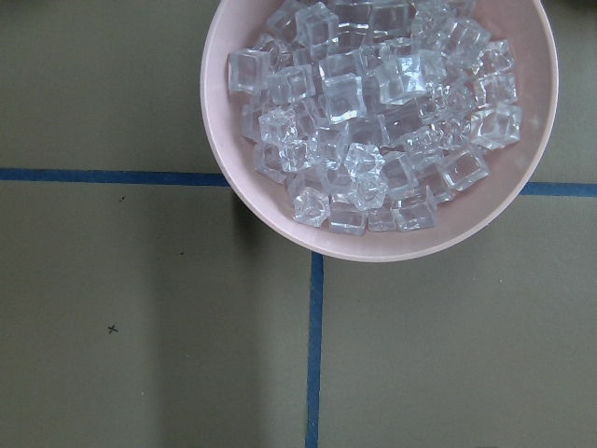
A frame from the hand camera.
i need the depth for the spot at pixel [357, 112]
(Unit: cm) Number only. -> 27.3
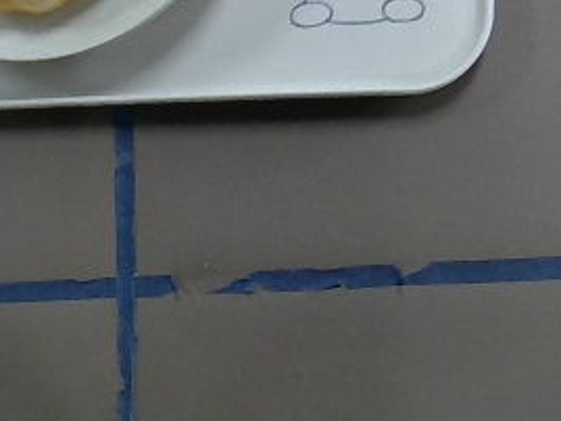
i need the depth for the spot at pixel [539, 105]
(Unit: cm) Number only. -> 42.0
